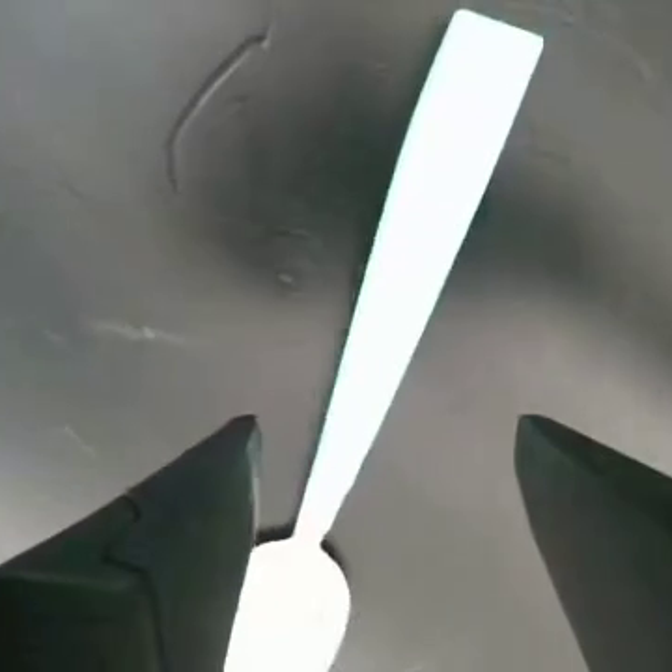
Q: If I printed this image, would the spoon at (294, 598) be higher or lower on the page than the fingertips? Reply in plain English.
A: The spoon at (294, 598) is lower in the image.
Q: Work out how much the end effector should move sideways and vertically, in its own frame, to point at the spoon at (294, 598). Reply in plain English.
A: The gripper should go 24 millimeters left and 76 millimeters down.
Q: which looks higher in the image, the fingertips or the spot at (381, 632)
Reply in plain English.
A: The fingertips are higher in the image.
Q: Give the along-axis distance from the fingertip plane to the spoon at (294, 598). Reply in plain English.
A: Roughly 44 millimeters ahead of the tips.
